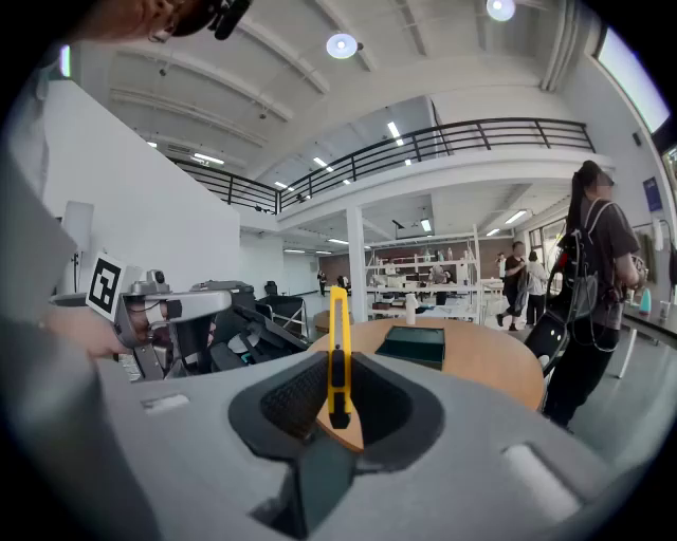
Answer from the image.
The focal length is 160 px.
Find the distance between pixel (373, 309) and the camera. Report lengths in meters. The distance from the camera to pixel (373, 309) is 3.03 m.
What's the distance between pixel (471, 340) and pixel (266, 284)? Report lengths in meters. The vector from pixel (471, 340) to pixel (266, 284) has a length of 5.37 m.
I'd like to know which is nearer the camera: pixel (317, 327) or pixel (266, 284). Weighing pixel (317, 327) against pixel (266, 284) for camera distance, the nearer is pixel (317, 327).
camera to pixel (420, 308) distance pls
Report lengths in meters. From the viewpoint of this photo, pixel (420, 308) is 2.66 m away.
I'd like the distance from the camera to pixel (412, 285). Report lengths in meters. The estimated depth of pixel (412, 285) from the camera is 2.61 m.
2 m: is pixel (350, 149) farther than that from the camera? Yes.
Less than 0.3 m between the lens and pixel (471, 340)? No.
